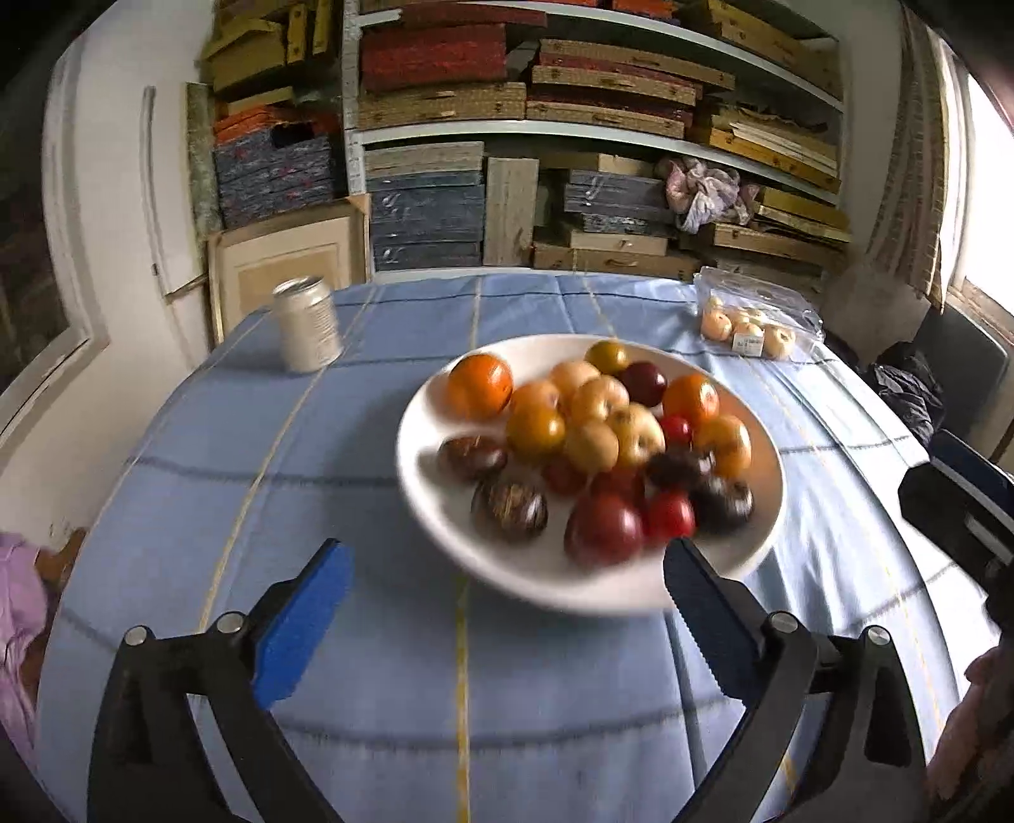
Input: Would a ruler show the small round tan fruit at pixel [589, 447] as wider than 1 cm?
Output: yep
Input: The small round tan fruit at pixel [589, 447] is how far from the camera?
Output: 20.9 cm
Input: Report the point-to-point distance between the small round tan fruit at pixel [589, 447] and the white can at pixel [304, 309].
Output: 28.7 cm
